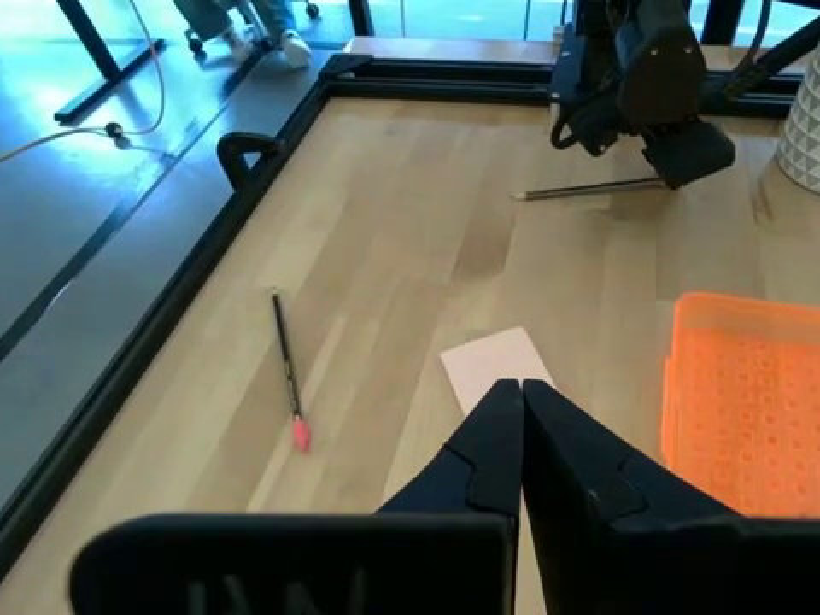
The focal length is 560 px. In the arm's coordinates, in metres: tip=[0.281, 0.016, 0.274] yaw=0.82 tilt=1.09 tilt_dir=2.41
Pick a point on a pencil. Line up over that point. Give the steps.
Pencil: at (303, 436)
Spot straight below the gripper: below the picture
Error right in the picture ≈ -0.152 m
Error up in the picture ≈ 0.157 m
Picture right, in the arm's axes = (cos(yaw), sin(yaw)) = (cos(0.82), sin(0.82)) = (0.682, 0.731)
Picture up, in the arm's axes = (-sin(yaw), cos(yaw)) = (-0.731, 0.682)
Move = error right * picture right + error up * picture up = -0.152 * (0.682, 0.731) + 0.157 * (-0.731, 0.682) = (-0.218, -0.004) m
New position = tip + move = (0.281, 0.016) + (-0.218, -0.004) = (0.063, 0.012) m
Distance to move = sqrt((-0.218)^2 + (-0.004)^2) = 0.218 m
Already lined up (within 0.02 m)? 0.218 >= 0.02, so no
